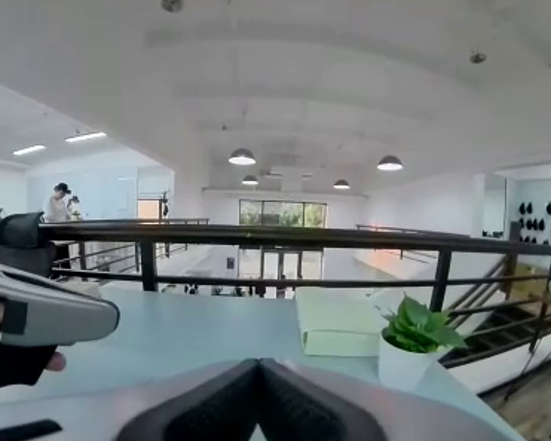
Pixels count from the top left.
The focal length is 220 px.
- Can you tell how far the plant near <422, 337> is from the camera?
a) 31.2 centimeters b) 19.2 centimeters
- a
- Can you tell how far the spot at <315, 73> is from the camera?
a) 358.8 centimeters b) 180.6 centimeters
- a
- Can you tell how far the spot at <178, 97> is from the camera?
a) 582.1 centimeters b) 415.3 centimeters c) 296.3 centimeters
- b
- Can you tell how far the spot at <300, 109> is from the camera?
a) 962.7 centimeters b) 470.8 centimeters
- b
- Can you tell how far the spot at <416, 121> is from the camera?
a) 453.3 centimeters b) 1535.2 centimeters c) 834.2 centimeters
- a
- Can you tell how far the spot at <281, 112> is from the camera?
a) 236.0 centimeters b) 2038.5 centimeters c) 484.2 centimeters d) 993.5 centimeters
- c
